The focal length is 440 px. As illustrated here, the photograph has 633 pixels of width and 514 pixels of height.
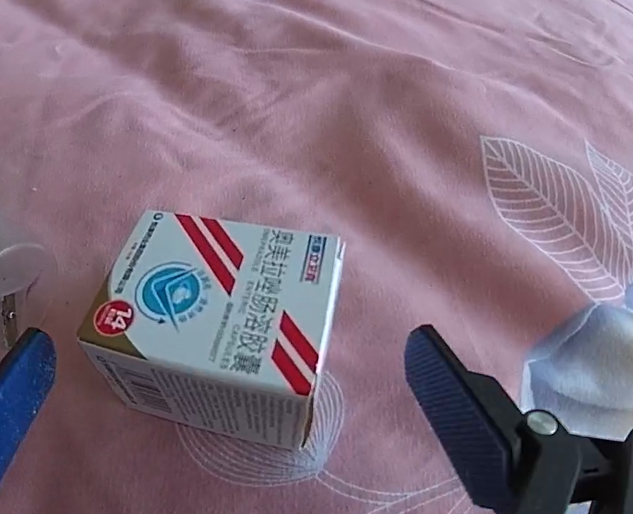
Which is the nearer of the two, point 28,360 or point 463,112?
point 28,360

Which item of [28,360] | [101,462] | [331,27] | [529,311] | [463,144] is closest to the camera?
[28,360]

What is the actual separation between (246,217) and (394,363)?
7.6cm

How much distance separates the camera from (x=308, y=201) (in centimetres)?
17.1

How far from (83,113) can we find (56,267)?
8.7 centimetres

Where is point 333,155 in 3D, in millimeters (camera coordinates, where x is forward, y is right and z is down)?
(183, 8, -42)

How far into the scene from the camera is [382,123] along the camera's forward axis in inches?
7.49

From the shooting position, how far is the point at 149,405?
4.39 inches

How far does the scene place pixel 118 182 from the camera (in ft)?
0.531

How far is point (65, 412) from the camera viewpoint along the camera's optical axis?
0.116m

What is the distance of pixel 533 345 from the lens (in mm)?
143

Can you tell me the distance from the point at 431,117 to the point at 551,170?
0.063 metres

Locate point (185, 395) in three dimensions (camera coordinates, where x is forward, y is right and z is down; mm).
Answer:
(97, -30, 34)

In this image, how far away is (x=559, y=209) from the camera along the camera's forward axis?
172 mm

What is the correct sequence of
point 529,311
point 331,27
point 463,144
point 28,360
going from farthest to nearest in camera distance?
point 331,27, point 463,144, point 529,311, point 28,360

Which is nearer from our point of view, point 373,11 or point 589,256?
point 589,256

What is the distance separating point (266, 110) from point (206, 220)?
3.95 inches

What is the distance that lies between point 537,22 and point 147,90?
11.76 inches

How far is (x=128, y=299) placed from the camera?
0.095 metres

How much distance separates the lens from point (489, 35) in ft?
0.836

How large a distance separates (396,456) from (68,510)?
0.098 m

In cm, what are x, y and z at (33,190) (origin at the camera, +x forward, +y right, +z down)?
(15.6, -11.9, -2.6)
